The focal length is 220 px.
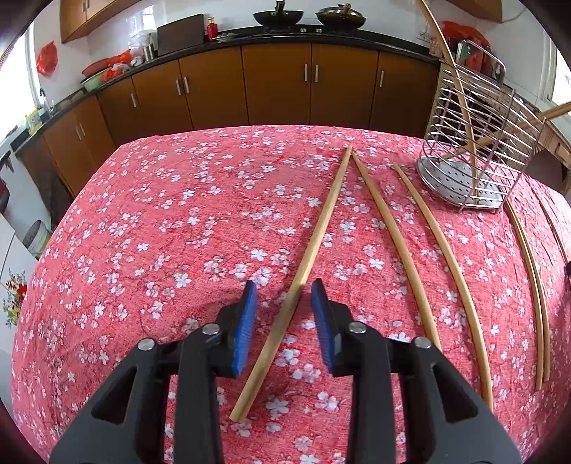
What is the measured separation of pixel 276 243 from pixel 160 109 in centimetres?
144.2

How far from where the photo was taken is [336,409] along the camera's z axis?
0.267 ft

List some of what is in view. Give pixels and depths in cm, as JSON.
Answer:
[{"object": "pale bamboo chopstick", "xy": [314, 243], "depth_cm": 14.4}]

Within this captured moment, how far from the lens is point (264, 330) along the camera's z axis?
0.111 meters

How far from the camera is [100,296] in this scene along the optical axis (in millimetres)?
117

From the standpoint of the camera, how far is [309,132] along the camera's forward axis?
25.0 centimetres

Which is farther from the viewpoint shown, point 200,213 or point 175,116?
point 175,116

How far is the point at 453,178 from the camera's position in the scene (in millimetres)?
169

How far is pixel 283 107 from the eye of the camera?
1116mm

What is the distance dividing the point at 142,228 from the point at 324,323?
0.162 meters

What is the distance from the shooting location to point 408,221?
0.158 m

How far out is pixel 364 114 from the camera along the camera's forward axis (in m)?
1.113

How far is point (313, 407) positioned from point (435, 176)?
222 mm

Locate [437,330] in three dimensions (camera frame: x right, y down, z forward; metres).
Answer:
(0.094, 0.061, 0.102)

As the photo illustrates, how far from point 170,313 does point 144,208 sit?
4.38 inches

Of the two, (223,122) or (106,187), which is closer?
(106,187)

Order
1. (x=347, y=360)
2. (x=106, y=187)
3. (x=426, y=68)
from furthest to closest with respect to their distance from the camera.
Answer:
(x=426, y=68)
(x=106, y=187)
(x=347, y=360)

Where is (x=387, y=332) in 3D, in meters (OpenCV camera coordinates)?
(0.058, 0.057, 0.106)
